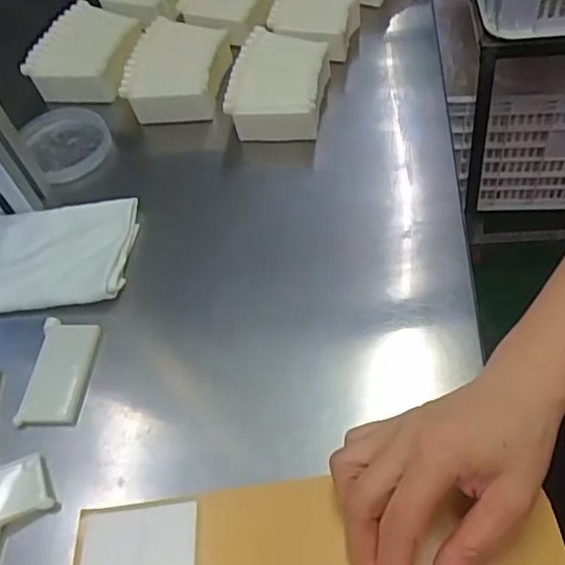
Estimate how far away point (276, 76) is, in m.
0.56
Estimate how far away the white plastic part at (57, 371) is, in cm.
42.7
